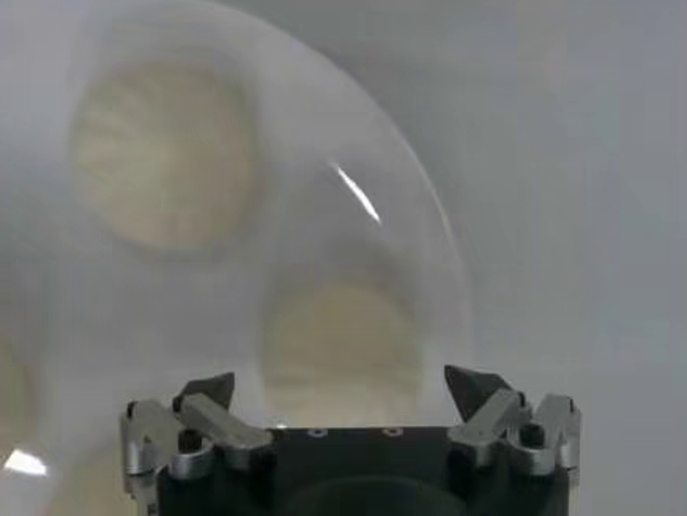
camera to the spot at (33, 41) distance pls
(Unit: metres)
0.209 metres

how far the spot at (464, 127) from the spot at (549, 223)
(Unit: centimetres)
8.2 centimetres

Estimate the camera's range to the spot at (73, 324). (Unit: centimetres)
22.4 centimetres

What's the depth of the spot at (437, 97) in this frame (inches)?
11.8 inches

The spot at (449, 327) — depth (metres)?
0.281 metres

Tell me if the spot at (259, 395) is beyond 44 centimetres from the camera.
no

